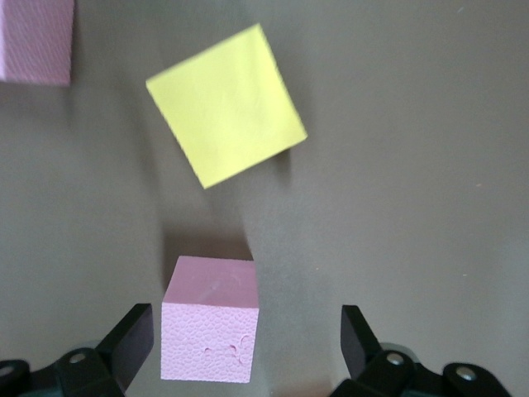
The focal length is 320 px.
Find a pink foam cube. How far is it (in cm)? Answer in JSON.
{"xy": [211, 322], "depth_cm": 20.1}
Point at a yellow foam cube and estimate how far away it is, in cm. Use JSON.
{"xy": [225, 103], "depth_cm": 16.1}
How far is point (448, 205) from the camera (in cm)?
25.9
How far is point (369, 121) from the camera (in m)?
0.232
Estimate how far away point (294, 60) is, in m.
0.215
